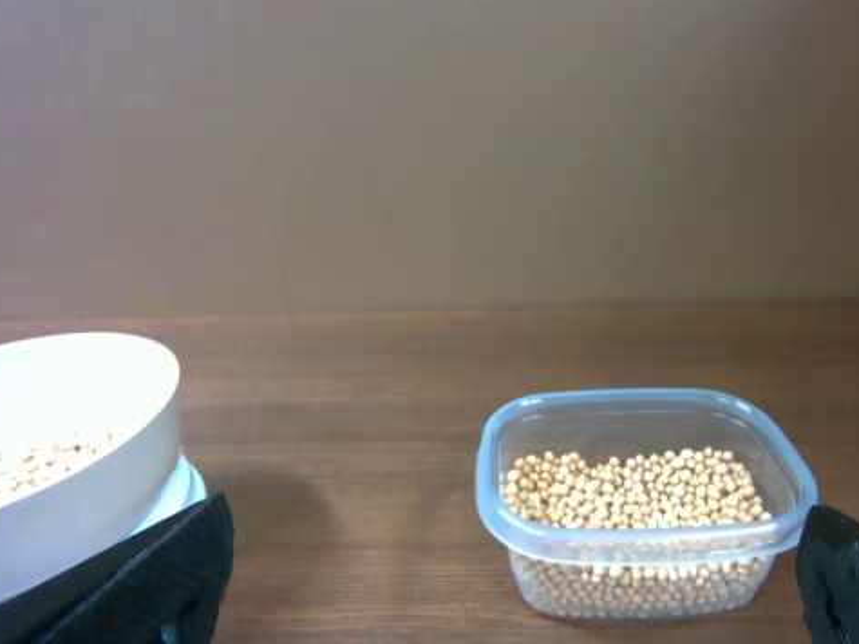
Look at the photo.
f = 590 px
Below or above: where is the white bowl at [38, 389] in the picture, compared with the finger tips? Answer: Above
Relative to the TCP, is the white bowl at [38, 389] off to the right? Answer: No
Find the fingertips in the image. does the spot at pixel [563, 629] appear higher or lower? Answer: Lower
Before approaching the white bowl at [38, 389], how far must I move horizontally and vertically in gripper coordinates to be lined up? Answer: 289 millimetres left, 113 millimetres down
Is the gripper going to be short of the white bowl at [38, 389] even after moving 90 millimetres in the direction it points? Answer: Yes
